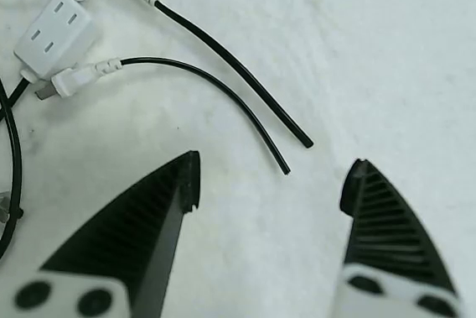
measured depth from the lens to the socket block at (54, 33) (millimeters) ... 224
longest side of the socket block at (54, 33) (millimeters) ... 48
